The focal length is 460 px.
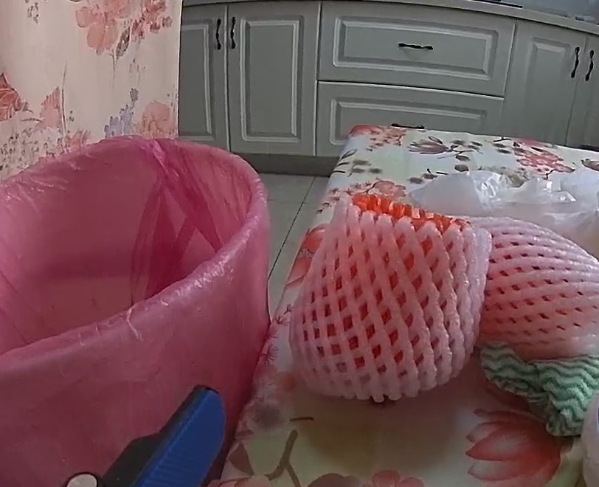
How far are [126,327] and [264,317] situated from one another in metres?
0.115

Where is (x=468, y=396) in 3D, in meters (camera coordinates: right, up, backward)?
(0.082, -0.077, -0.208)

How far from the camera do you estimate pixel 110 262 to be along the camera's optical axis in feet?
1.182

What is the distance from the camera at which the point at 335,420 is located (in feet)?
0.672

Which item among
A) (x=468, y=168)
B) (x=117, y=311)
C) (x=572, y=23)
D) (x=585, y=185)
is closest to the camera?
(x=585, y=185)

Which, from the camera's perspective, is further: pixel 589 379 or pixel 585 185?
pixel 585 185

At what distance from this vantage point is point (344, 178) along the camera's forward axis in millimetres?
432

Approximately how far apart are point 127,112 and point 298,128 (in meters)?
1.314

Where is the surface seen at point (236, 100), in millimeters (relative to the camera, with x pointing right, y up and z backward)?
(-279, 581, -1811)

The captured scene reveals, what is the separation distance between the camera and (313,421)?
0.205 metres

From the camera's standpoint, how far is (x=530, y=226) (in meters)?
0.208

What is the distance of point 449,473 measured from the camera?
0.173 metres

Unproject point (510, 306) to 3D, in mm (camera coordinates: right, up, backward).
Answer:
(95, -29, -190)

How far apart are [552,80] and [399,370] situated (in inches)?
67.75

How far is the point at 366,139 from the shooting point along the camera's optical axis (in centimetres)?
52.7

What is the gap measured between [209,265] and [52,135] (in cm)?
34.1

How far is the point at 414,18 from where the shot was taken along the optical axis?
4.905ft

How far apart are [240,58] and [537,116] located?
120.1 centimetres

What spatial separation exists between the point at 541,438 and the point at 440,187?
16.6 cm

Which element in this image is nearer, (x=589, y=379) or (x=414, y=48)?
(x=589, y=379)

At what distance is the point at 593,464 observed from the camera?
0.141 meters

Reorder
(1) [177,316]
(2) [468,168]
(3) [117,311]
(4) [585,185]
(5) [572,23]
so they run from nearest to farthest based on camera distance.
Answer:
1. (1) [177,316]
2. (4) [585,185]
3. (3) [117,311]
4. (2) [468,168]
5. (5) [572,23]

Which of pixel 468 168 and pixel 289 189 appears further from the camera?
pixel 289 189
